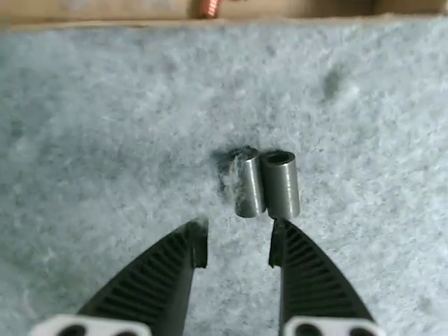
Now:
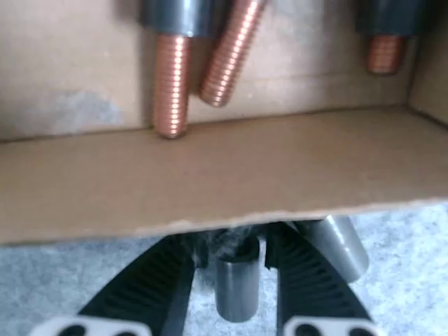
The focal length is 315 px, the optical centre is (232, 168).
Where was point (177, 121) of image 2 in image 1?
[215, 5]
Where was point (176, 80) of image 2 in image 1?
out of view
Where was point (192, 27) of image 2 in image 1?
out of view
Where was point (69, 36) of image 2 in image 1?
out of view
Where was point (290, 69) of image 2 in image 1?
out of view
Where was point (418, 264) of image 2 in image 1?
[383, 163]
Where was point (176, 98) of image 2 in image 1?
out of view
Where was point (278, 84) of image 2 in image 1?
out of view
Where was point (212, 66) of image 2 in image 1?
out of view
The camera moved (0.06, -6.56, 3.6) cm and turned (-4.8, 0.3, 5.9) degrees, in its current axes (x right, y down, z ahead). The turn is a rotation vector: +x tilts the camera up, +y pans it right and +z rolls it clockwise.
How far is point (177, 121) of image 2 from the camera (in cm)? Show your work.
Same point in image 1: (215, 5)
Lens distortion: small
With the camera's turn undone = (215, 5) rotated by (4.8, -0.3, -5.9) degrees = (194, -27)
Parallax in y = -27 - 121 = -148 px
Pixels from centre = -27 - 168 = -195 px
Depth = (focal length * move down - pixels from centre * move ahead) / parallax = (315 * (-6.56) - (-195) * 3.6) / (-148) = (-2066.4 - (-702)) / (-148) = -1364.4 / (-148) = 9.2 cm
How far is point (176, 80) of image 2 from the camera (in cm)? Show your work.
Same point in image 1: out of view, so can't triangulate
Depth ~ 8.4 cm
